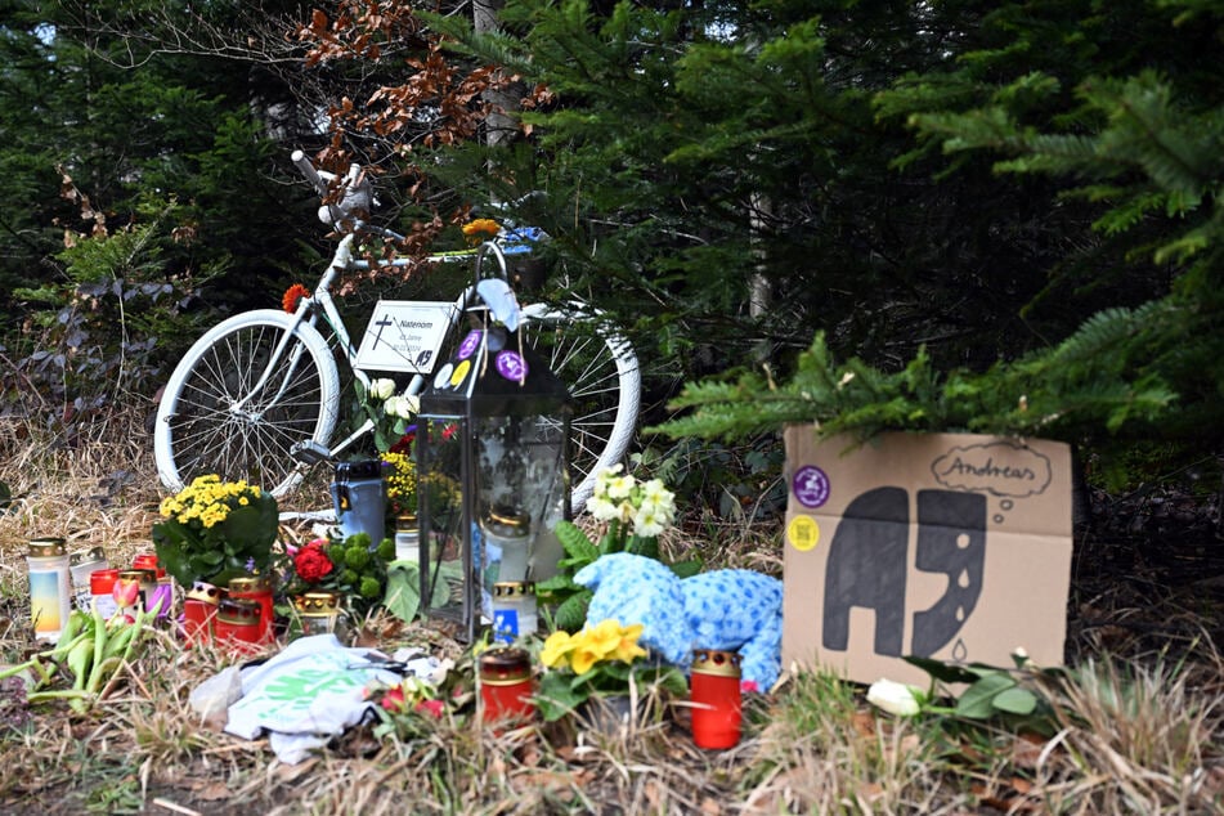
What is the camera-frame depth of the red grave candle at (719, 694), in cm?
176.6
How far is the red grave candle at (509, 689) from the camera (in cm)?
182.0
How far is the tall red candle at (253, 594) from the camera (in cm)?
237.3
